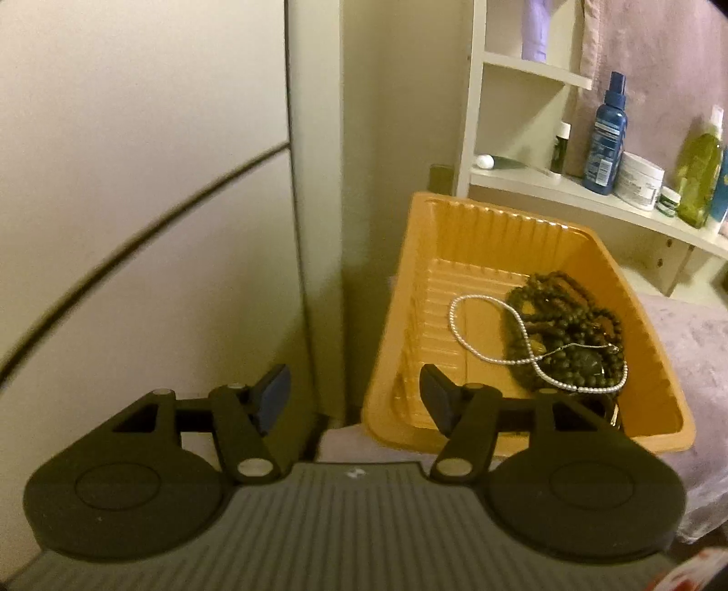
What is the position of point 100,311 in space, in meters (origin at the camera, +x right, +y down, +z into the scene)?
(-0.168, 0.017, 0.174)

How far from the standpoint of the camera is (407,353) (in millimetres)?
186

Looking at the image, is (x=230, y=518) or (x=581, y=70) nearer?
(x=230, y=518)

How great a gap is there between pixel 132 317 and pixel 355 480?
21.9 cm

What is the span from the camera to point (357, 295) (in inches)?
22.34

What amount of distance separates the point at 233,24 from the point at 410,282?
27.5cm

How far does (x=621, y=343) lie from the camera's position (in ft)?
0.665

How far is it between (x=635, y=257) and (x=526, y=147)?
9.99 inches

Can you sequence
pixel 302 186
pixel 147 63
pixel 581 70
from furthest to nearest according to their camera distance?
pixel 302 186 > pixel 581 70 > pixel 147 63

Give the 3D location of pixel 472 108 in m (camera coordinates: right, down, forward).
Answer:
(0.111, -0.167, 0.272)

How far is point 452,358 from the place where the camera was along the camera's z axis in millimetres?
238

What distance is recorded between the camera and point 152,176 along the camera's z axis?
198 millimetres

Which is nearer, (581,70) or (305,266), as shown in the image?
(581,70)

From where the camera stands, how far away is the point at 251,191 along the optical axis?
1.095 ft

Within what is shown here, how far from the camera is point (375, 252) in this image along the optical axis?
51.4cm

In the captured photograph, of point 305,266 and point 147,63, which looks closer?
point 147,63

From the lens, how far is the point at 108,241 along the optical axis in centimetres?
17.3

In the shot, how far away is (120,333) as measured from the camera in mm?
192

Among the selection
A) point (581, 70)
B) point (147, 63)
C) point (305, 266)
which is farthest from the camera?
point (305, 266)

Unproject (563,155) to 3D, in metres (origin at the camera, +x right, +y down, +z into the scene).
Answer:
(0.237, -0.148, 0.308)

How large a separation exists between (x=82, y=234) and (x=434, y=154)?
39.0 cm

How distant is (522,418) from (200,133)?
28.3 centimetres

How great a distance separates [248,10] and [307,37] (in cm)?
9.1
